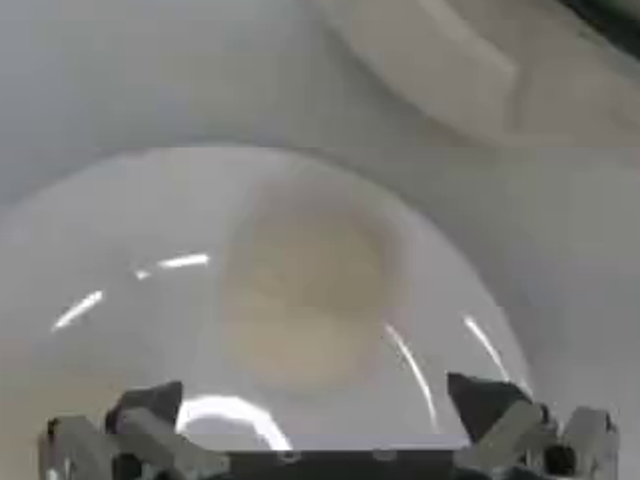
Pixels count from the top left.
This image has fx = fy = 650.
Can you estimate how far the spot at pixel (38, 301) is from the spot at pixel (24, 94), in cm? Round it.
about 9 centimetres

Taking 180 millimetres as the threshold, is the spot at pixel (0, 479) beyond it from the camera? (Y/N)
Y

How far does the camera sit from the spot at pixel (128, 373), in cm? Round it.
about 28 centimetres

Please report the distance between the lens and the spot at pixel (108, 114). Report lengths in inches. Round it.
about 11 inches

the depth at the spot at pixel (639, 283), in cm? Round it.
about 37 centimetres

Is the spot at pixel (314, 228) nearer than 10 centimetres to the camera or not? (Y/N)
N

